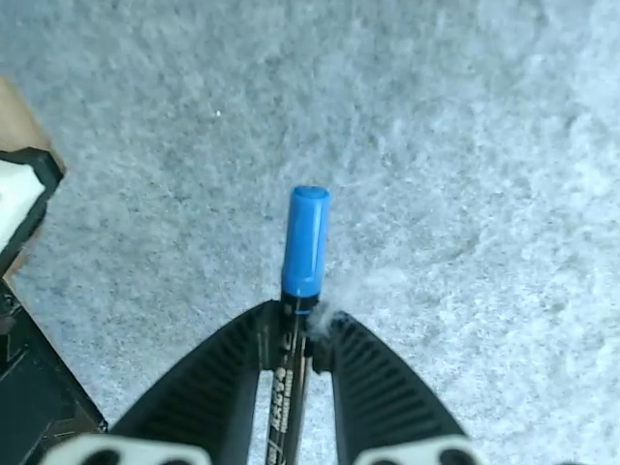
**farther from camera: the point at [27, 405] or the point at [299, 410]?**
point at [27, 405]

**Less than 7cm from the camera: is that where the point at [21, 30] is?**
No

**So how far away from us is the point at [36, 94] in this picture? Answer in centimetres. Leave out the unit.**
14.4

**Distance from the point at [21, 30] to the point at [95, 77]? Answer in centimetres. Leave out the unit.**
2.5

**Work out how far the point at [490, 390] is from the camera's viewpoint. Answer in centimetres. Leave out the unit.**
19.7

